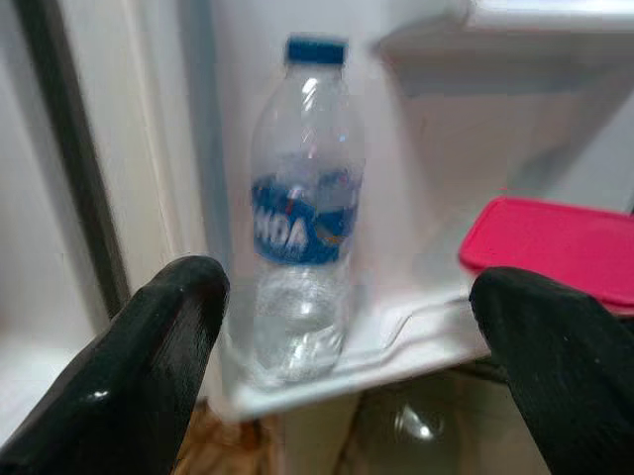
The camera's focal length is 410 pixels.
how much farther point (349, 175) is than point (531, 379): 0.133 m
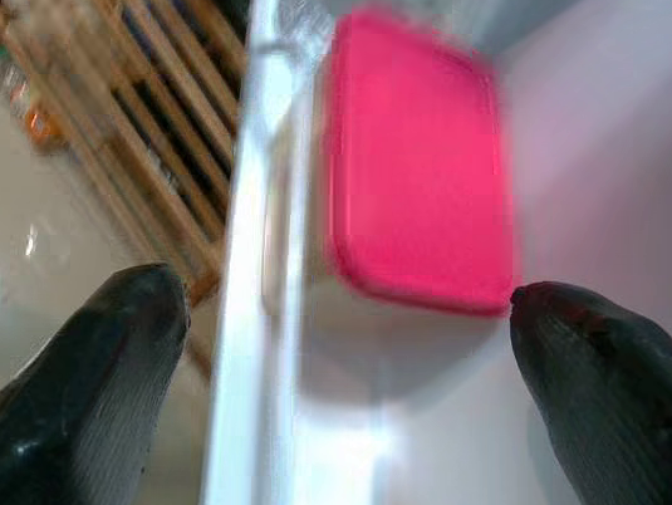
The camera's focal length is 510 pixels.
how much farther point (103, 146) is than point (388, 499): 0.646 m
